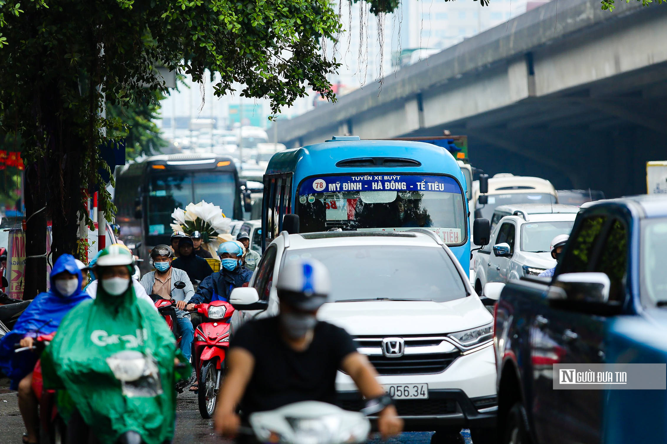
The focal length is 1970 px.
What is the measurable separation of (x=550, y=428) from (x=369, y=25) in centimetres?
1349

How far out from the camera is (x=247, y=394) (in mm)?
7914

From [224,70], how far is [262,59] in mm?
683

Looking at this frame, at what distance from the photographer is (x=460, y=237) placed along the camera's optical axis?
2694 centimetres

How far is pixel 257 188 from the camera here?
2638 inches

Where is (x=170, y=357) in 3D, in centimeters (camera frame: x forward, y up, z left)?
(1053, -72, 87)

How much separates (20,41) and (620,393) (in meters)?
14.8

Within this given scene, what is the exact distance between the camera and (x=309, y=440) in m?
6.97

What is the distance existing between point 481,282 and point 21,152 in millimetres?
13323

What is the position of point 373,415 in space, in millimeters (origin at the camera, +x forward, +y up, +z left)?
(10094, -993, -202)

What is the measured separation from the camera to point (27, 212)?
24016 millimetres

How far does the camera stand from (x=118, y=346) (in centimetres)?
1040

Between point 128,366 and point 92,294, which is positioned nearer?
point 128,366

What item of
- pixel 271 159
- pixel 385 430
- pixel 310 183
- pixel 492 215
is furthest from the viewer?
pixel 492 215

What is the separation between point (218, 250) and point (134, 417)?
1168cm

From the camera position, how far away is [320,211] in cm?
2689

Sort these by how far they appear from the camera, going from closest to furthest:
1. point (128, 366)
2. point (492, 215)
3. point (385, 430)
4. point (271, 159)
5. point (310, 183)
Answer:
point (385, 430) → point (128, 366) → point (310, 183) → point (271, 159) → point (492, 215)

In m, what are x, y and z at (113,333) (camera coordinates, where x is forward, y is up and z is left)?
(10.45, -0.59, 1.16)

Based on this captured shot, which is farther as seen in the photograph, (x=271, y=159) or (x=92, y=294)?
(x=271, y=159)

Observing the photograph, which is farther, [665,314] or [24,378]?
[24,378]

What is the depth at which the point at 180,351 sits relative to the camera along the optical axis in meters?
10.7

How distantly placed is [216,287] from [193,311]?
104cm

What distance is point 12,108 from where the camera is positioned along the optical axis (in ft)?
76.9
